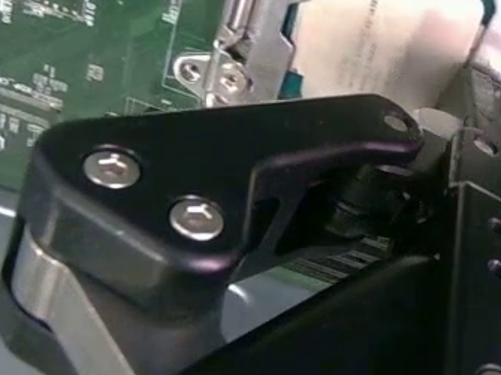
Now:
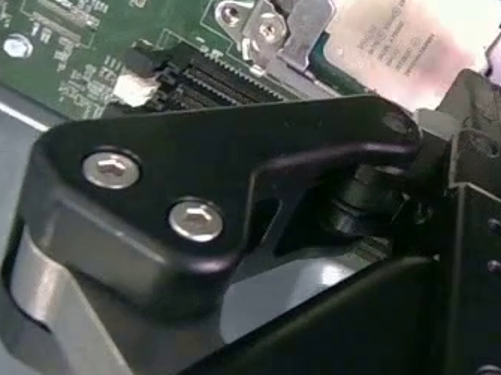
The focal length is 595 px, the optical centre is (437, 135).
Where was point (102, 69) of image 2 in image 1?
hidden
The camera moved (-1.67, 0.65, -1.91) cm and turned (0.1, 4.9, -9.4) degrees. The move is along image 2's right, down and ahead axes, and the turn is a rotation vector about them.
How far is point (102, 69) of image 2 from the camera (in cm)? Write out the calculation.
In image 1: hidden, so can't triangulate
Depth by eye ≈ 18.8 cm
